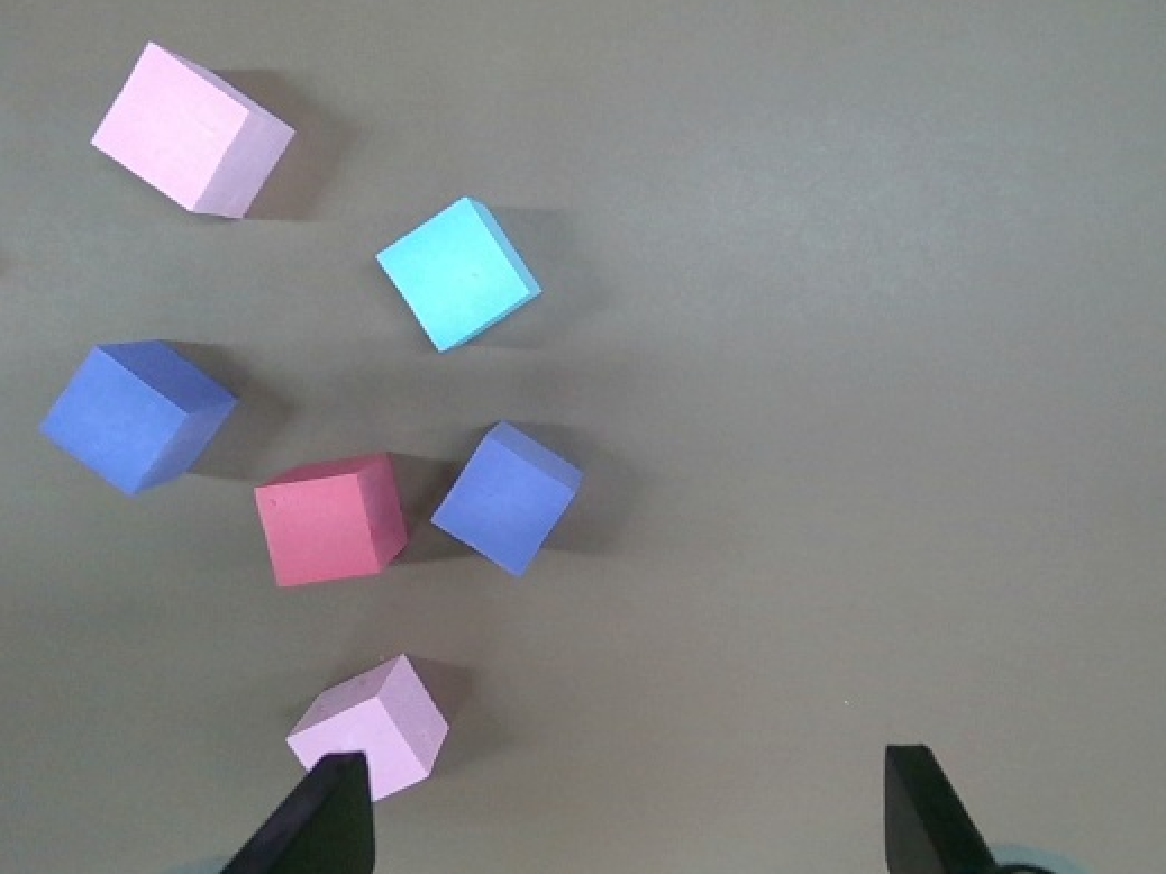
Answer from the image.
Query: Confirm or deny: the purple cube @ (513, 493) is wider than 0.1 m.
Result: No
